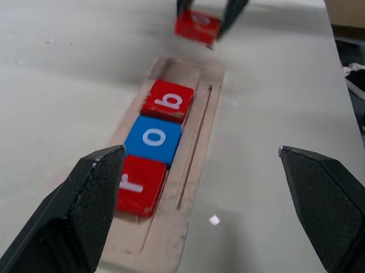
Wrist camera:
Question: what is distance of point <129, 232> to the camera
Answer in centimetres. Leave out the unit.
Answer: 11.1

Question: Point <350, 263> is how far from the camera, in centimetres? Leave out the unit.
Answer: 6.2

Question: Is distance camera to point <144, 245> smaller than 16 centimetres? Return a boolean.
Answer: True

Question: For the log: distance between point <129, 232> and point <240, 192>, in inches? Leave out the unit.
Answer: 2.6

